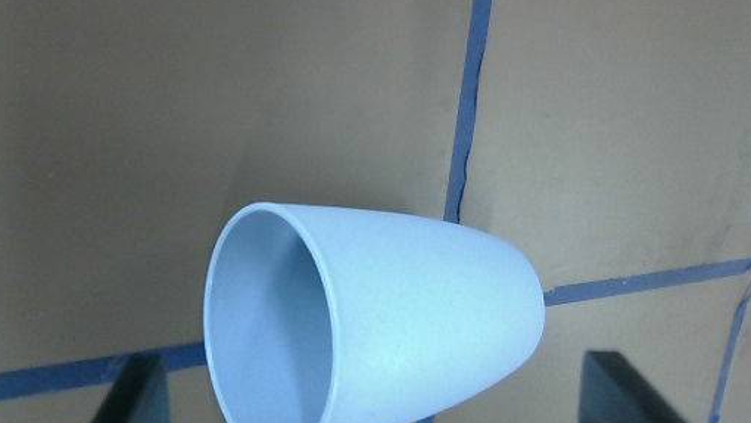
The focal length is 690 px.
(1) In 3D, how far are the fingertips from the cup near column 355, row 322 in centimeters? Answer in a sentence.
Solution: The distance from the fingertips to the cup near column 355, row 322 is 1.7 cm.
